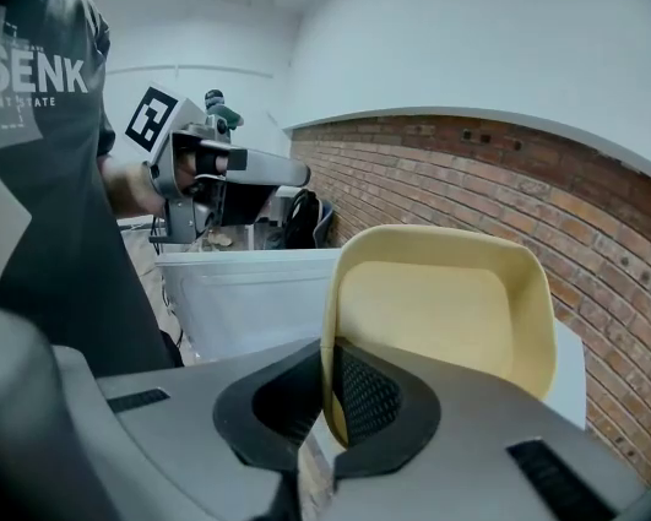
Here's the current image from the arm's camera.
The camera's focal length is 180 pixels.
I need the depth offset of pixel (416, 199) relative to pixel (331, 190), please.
-2.2 feet.
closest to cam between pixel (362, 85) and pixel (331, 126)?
Pixel (362, 85).
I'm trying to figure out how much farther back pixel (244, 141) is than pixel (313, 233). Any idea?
1.9 feet.
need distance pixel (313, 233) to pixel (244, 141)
5.4 feet.
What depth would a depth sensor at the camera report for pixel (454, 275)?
0.4 feet.
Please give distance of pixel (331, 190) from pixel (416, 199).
2.7 feet.
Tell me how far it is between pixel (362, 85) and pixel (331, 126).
2.1 feet.
